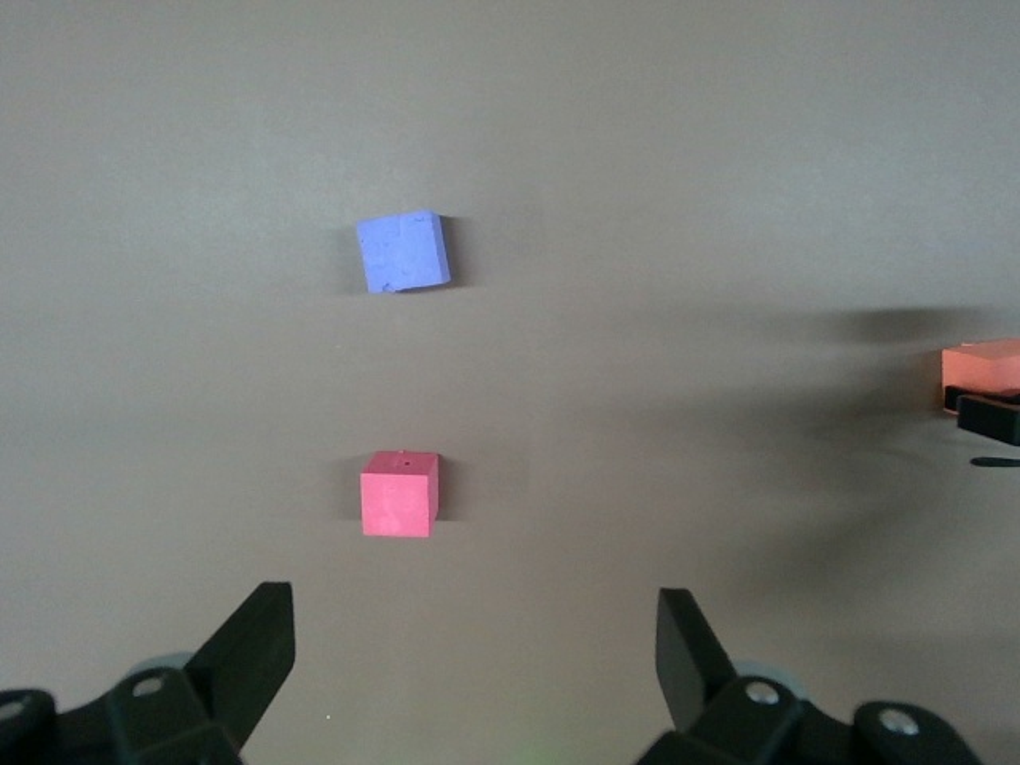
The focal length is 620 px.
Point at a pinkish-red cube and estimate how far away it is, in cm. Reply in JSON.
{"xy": [400, 496], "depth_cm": 54.3}
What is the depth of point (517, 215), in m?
0.55
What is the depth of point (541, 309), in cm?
56.3
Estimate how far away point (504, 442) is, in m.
0.59
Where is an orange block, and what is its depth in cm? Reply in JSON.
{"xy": [980, 367], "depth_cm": 52.0}
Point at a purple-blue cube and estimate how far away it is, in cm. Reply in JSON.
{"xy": [405, 252], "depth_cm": 49.7}
